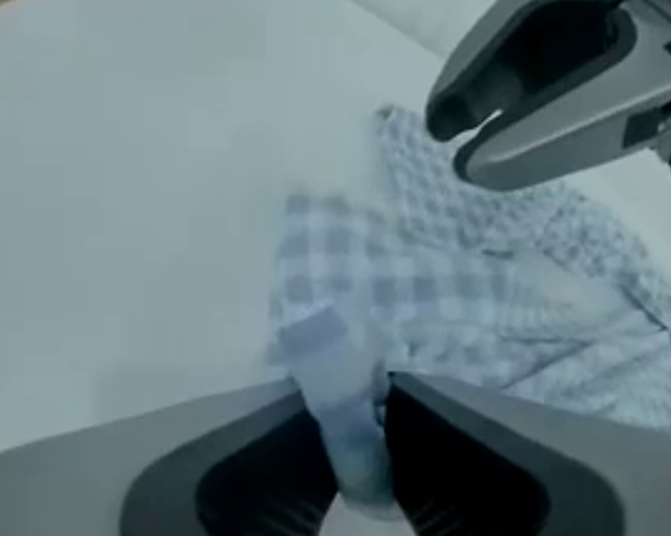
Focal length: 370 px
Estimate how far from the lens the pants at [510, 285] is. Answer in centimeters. 23.2 cm
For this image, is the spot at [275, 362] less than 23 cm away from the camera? Yep
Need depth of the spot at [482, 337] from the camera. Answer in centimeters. 19.5 cm
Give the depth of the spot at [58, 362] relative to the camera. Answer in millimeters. 106 mm
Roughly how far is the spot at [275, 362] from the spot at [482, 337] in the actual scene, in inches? 4.5 in
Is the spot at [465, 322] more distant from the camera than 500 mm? Nope
